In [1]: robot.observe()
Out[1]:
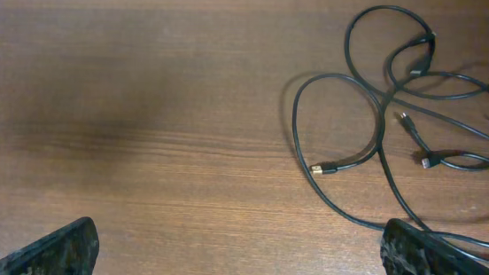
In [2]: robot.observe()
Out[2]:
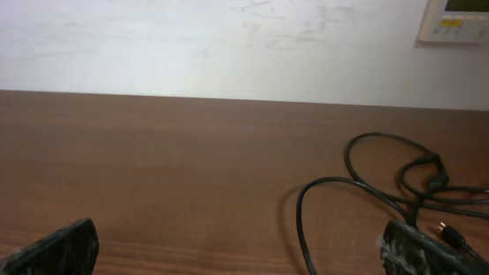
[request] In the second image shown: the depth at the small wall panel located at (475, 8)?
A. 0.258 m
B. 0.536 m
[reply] B
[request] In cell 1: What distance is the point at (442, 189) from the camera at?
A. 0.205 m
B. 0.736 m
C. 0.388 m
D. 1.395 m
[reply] C
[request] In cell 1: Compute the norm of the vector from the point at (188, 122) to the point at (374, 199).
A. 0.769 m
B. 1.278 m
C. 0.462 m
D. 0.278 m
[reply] D
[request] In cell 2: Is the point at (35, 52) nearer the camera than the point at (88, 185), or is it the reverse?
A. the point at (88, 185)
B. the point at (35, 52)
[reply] A
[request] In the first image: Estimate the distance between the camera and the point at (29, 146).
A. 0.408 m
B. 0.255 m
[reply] A
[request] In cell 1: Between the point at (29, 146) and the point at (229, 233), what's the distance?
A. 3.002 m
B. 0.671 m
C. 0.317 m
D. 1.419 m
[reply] C
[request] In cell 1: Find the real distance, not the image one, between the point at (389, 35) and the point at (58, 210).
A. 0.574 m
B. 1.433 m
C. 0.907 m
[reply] A
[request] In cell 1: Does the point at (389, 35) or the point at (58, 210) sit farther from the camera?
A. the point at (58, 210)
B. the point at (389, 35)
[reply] B
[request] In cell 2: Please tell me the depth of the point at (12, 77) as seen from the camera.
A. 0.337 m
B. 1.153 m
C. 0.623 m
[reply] C
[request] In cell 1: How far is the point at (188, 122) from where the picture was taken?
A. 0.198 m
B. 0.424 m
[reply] B
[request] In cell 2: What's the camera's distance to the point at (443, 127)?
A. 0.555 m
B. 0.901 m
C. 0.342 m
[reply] A
